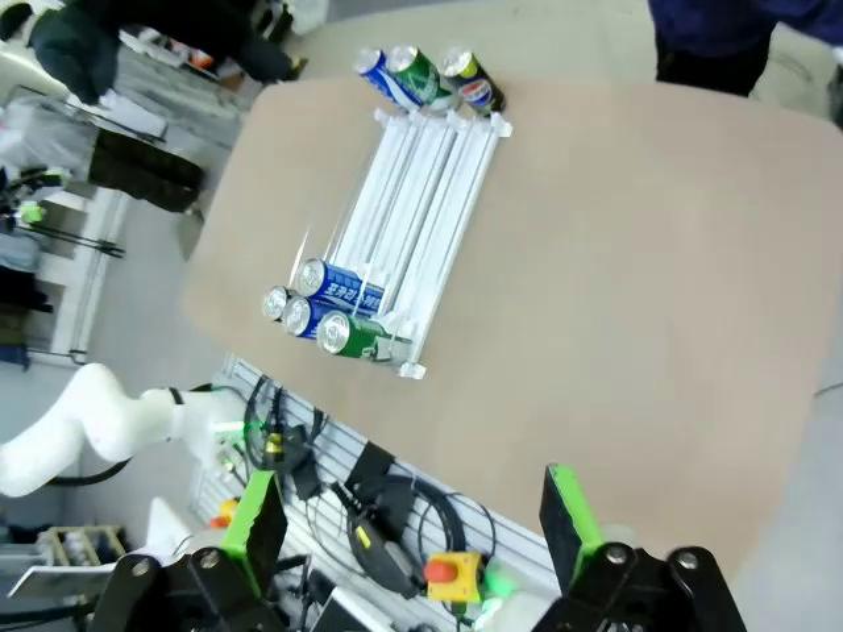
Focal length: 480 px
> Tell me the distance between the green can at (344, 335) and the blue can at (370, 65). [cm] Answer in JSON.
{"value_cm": 40}
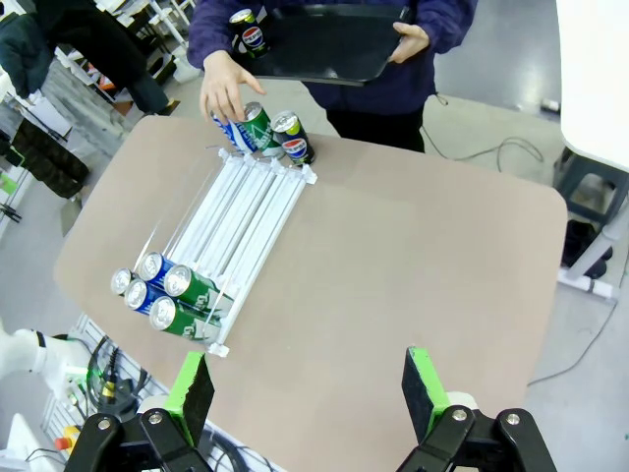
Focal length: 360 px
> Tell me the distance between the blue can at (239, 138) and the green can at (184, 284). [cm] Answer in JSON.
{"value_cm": 36}
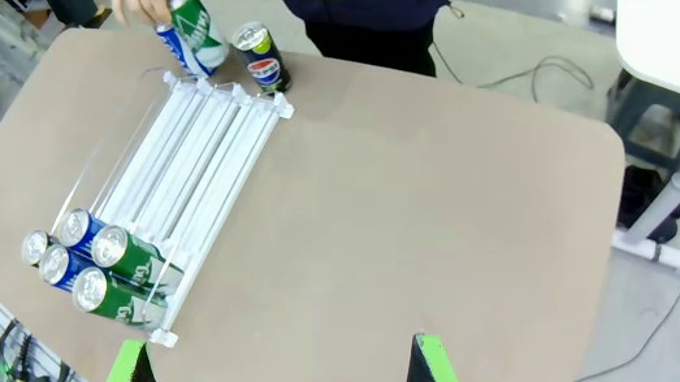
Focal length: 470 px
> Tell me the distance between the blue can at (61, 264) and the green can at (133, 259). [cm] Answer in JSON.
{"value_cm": 10}
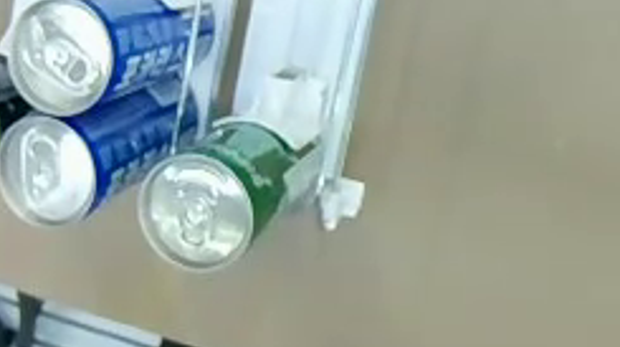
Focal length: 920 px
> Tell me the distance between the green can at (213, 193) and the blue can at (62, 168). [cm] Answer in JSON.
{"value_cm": 7}
